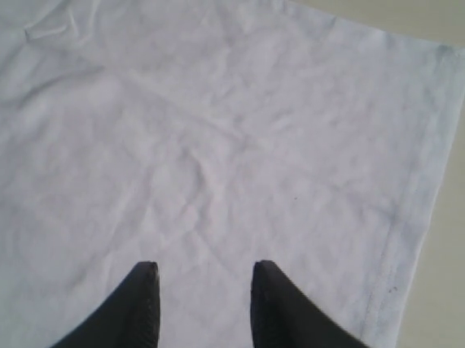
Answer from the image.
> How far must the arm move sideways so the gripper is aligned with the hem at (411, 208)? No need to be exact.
Right: 0.14 m.
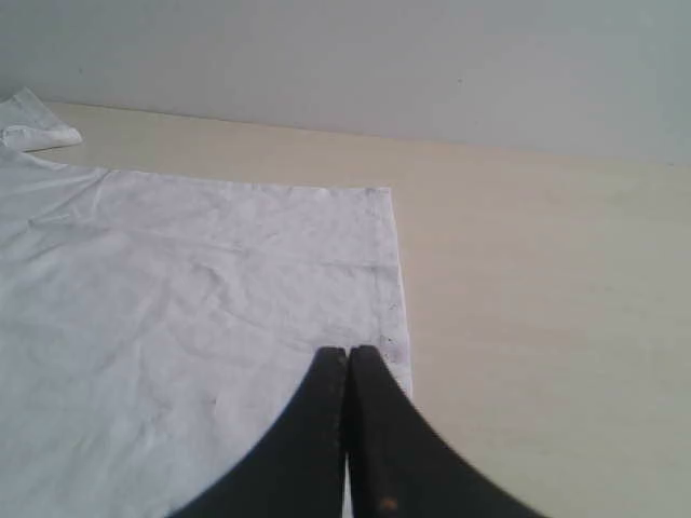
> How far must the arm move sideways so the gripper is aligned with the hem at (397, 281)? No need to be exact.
Right: 0.05 m.
